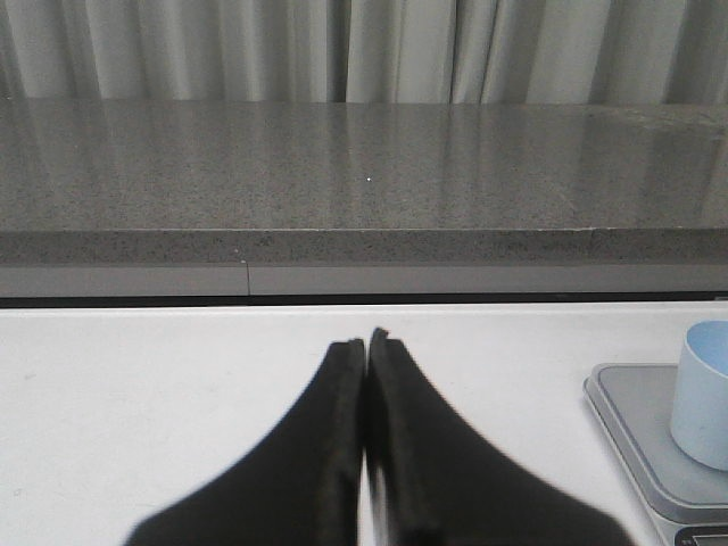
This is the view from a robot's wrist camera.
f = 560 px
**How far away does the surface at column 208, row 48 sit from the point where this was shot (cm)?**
About 113 centimeters

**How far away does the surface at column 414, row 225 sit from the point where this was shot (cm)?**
About 60 centimeters

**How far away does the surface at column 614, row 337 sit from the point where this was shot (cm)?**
About 59 centimeters

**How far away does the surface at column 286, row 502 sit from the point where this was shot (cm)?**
About 6 centimeters

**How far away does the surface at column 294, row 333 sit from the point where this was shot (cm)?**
About 58 centimeters

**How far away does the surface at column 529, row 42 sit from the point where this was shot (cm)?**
About 116 centimeters

